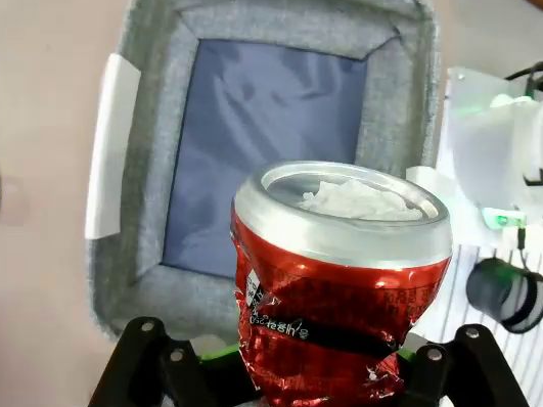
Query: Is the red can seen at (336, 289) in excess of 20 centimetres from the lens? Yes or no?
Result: no
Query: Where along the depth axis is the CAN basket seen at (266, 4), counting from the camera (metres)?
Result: 0.283 metres
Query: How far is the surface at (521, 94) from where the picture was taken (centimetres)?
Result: 43.0 centimetres
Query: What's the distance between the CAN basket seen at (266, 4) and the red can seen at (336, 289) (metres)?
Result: 0.276 metres
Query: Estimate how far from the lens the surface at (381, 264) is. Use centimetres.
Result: 8.0 centimetres
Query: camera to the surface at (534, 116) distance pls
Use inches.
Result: 11.3 inches
